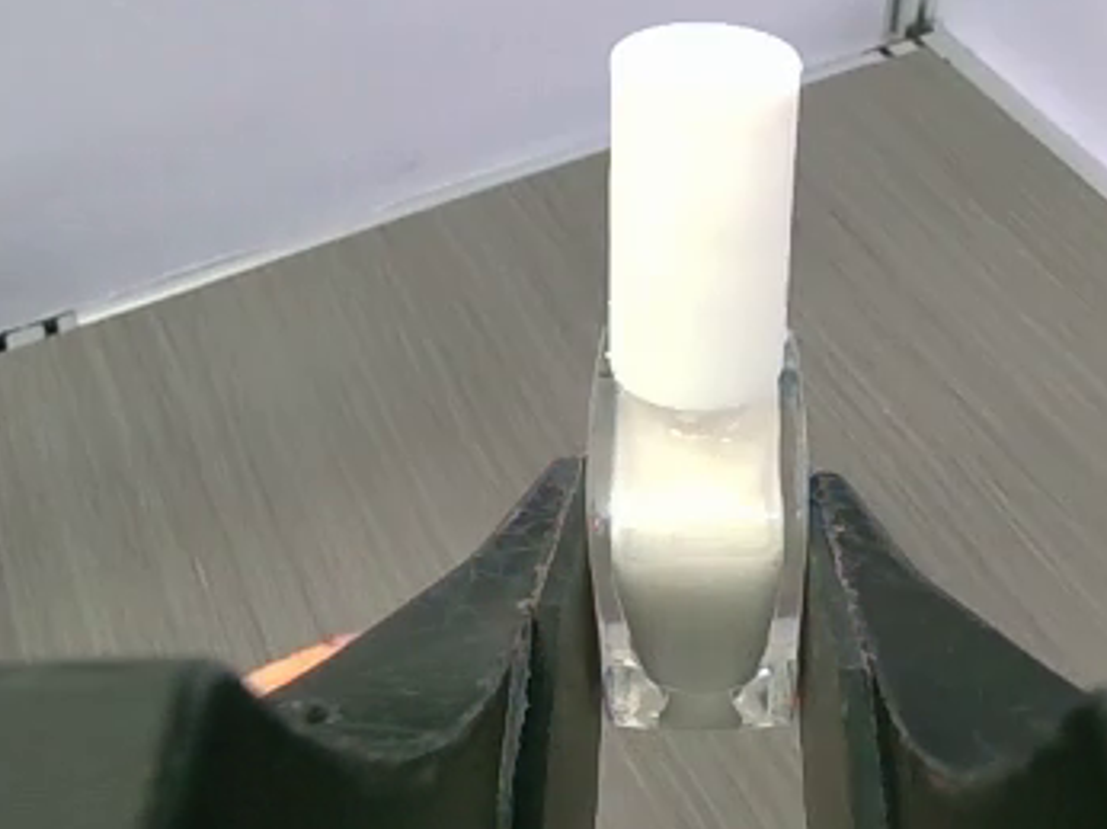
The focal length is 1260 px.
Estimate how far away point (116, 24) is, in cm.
70.3
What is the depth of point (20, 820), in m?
0.031
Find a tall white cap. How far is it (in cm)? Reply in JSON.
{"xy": [702, 94], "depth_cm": 9.9}
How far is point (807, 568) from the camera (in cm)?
12.3
